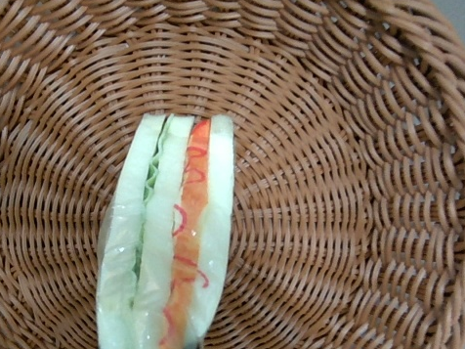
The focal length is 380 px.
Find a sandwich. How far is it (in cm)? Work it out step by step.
Location: (164, 283)
Endpoints: (98, 281), (222, 291)
Apparent size = sqrt((222 - 98)^2 + (291 - 281)^2) = 124 px
Physical size ≈ 4.6 cm
Depth = focal length * physical size / apparent size = 380 * 4.6 / 124 = 14.1 cm
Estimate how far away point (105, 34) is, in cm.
20.3
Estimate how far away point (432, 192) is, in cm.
17.9
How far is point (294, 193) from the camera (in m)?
0.21
